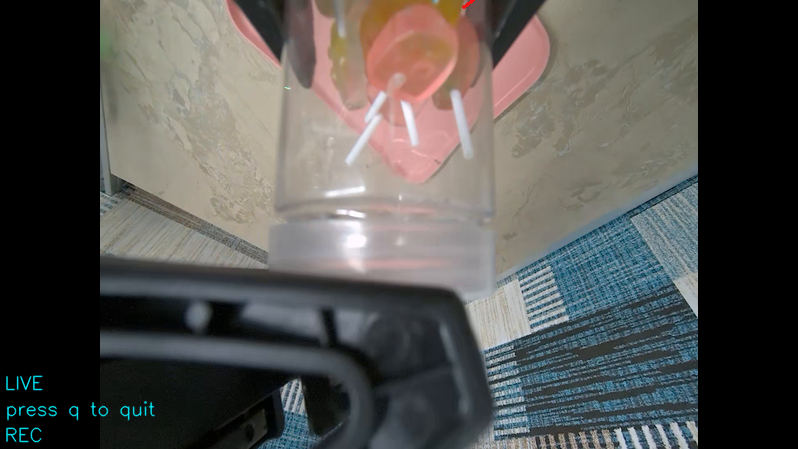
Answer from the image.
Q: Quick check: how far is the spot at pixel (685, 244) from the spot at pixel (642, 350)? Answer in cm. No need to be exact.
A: 15 centimetres
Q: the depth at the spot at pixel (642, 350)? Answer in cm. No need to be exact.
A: 37 centimetres
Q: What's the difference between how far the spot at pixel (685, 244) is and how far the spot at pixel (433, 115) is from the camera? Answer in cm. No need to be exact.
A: 33 centimetres
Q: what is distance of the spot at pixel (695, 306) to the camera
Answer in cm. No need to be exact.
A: 35 centimetres
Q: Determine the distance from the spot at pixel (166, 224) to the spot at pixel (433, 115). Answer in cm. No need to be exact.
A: 68 centimetres
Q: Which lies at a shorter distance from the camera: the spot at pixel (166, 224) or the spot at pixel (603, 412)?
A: the spot at pixel (603, 412)
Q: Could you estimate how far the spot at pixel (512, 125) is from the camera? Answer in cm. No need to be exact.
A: 36 centimetres
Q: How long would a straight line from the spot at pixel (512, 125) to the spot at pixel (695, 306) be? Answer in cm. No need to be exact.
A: 31 centimetres
